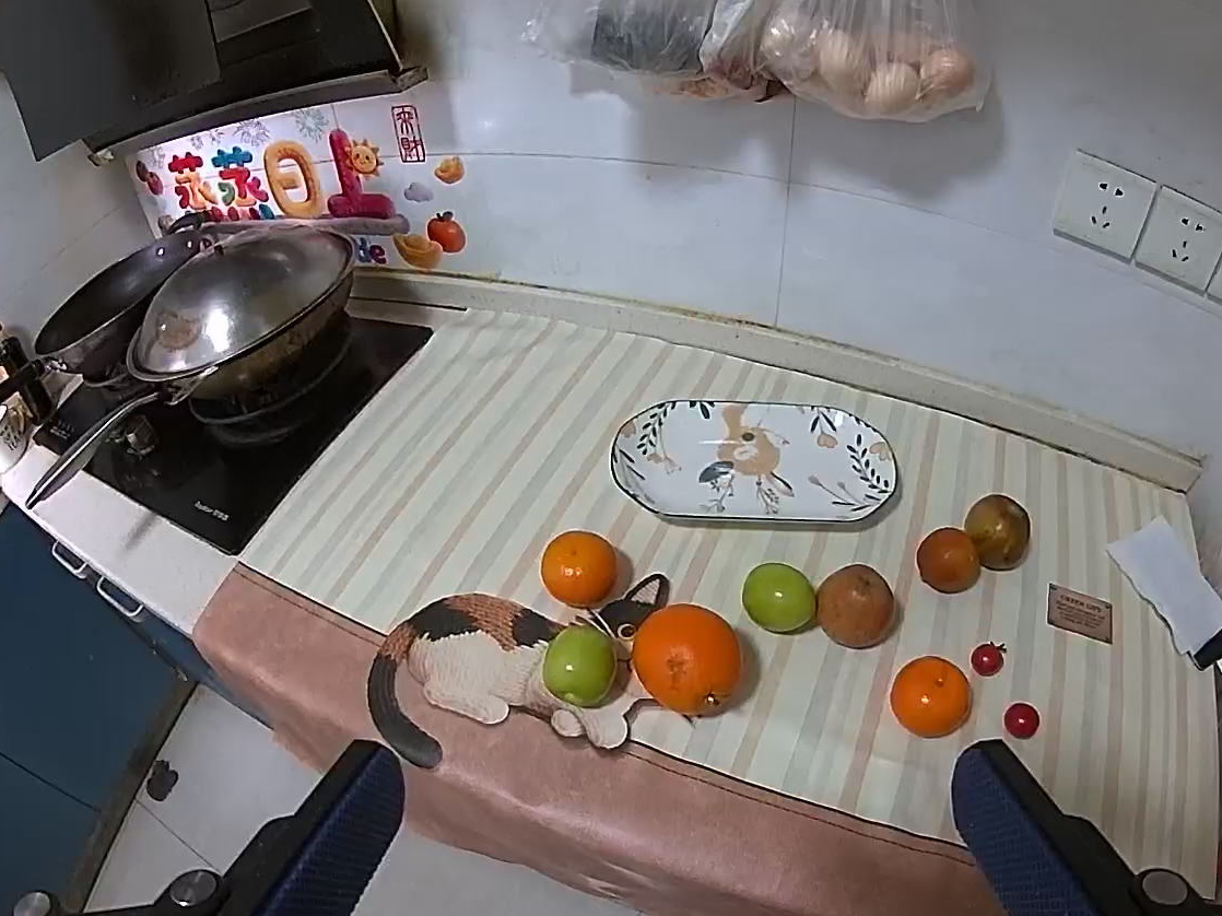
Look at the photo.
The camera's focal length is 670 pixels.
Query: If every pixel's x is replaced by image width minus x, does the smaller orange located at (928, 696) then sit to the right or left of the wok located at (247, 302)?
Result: left
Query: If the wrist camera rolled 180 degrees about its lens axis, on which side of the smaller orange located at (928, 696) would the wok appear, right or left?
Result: right
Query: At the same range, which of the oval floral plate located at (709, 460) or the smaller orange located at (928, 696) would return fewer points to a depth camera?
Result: the smaller orange
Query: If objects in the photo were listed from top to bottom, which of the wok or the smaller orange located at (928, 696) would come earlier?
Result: the wok
